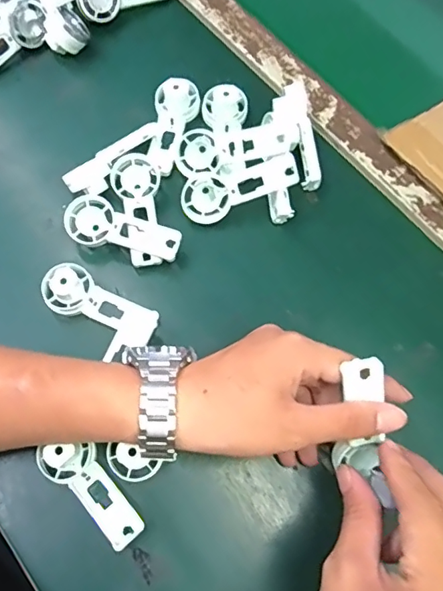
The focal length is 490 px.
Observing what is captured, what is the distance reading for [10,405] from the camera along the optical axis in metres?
0.288

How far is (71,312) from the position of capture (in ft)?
1.230

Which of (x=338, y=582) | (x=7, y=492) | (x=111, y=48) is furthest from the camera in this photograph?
(x=111, y=48)

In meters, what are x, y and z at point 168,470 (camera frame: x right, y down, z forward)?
(-0.038, 0.127, 0.351)

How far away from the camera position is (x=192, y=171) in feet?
1.398

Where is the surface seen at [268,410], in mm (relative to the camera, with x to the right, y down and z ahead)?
(26, 67, 287)

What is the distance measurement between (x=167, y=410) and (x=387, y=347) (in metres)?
0.194

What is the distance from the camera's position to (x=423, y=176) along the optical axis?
1.469 feet

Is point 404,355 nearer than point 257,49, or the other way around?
point 404,355

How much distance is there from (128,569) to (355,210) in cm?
33.1

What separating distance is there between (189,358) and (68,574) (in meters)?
0.172

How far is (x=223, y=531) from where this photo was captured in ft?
1.112

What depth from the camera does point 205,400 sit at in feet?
0.939

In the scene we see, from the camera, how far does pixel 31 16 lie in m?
0.460

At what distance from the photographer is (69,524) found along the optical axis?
33.4cm

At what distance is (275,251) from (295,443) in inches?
7.00

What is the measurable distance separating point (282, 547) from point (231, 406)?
0.399ft

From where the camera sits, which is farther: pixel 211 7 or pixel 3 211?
pixel 211 7

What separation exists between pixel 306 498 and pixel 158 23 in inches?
17.83

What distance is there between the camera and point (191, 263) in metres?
0.412

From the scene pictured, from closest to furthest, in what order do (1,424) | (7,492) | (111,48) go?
(1,424), (7,492), (111,48)

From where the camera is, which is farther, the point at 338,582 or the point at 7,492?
the point at 7,492

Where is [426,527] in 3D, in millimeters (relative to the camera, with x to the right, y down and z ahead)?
(99, 113, 246)
